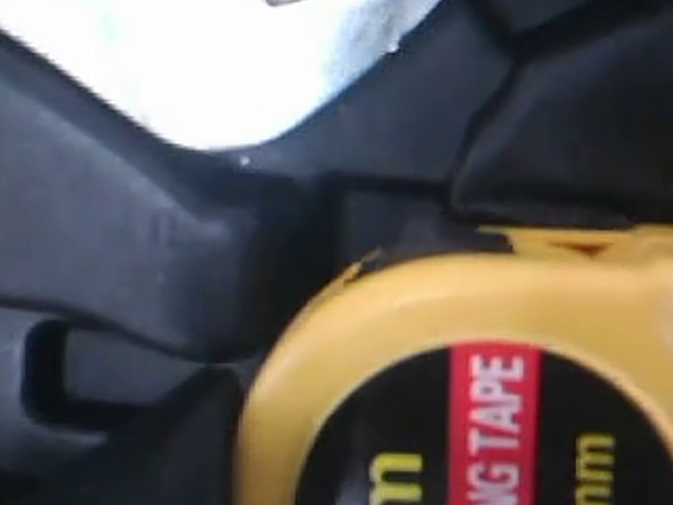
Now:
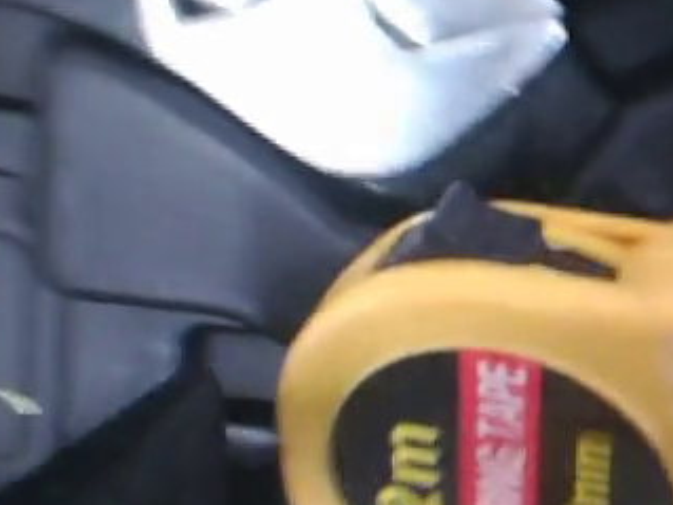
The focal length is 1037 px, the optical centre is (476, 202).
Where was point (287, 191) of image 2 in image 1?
[138, 168]
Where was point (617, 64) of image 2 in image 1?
[519, 25]
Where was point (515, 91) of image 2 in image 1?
[398, 50]
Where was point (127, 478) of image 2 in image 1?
on the gripper
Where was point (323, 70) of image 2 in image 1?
[180, 29]
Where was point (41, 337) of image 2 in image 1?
out of view
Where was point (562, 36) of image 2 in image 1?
out of view
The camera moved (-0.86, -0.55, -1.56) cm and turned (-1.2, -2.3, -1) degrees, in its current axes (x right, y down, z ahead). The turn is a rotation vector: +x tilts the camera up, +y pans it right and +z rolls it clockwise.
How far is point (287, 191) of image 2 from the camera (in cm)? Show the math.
Same point in image 1: (138, 168)
Lens distortion: small
With the camera's turn undone = (138, 168) rotated by (1.2, 2.3, 1) degrees = (184, 141)
Parallax in x = 184 - 287 = -103 px
Pixels from centre = 184 - 476 = -292 px
Depth = (focal length * move right - pixels from centre * move ahead) / parallax = (1037 * (-0.86) - (-292) * (-1.56)) / (-103) = (-891.82 - 455.52) / (-103) = -1347.34 / (-103) = 13.1 cm
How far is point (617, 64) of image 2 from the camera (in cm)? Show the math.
Same point in image 1: (519, 25)
Lens distortion: small
With the camera's turn undone = (519, 25) rotated by (1.2, 2.3, 1) degrees = (564, 3)
Parallax in y = 3 - 64 = -61 px
Pixels from centre = 3 - 202 = -199 px
Depth = (focal length * move down - pixels from centre * move ahead) / parallax = (1037 * (-0.55) - (-199) * (-1.56)) / (-61) = (-570.35 - 310.44) / (-61) = -880.79 / (-61) = 14.4 cm
